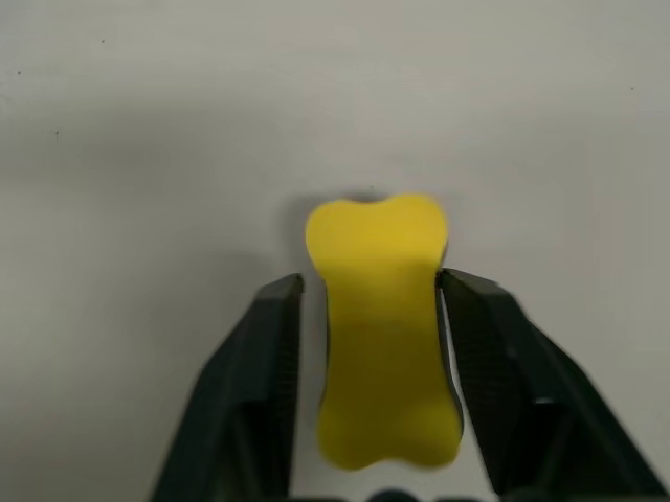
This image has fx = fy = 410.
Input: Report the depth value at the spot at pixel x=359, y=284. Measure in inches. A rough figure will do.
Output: The depth is 4in.
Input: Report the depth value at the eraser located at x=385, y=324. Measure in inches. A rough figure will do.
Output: The depth is 4in.
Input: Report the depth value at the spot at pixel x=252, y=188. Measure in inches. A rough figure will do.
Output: The depth is 5in.
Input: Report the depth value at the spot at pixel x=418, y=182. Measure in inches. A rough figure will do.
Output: The depth is 5in.
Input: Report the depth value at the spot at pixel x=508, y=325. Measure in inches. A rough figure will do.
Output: The depth is 3in.
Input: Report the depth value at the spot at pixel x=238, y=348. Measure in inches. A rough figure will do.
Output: The depth is 3in.
